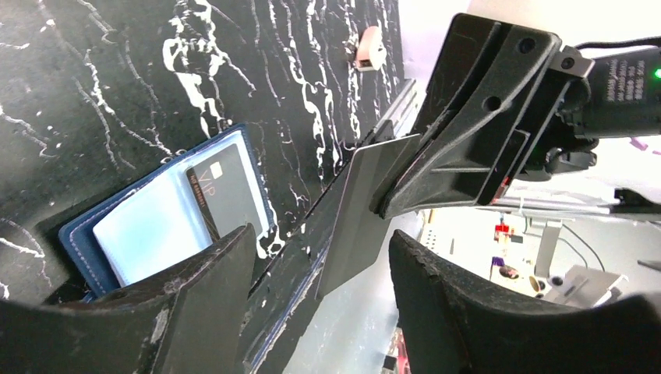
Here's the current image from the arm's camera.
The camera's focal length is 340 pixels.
### If we cropped this photo down to only its left half, would the grey credit card located at (x=217, y=177) still be in it?
yes

### In a horizontally flipped print of this photo, which half, right or left, should you tell a friend to check for the part of the card holder located at (x=141, y=231)?
right

### Suppose the lens faces north horizontally: is the card holder located at (x=141, y=231) more to the west or east of the image centre?
west

### If the grey credit card located at (x=217, y=177) were knocked straight sideways toward the farther of the photo's left and right edges, which edge would it head for, right or left?
right

